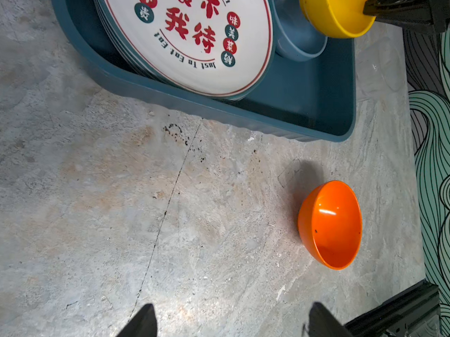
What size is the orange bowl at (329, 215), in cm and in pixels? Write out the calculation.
True size ≈ 11.8 cm
Edges: (318, 186), (345, 267)
Apparent size = sqrt((345 - 318)^2 + (267 - 186)^2) = 85 px
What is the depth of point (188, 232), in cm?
26.3
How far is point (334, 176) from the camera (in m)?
0.418
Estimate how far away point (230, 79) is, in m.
0.265
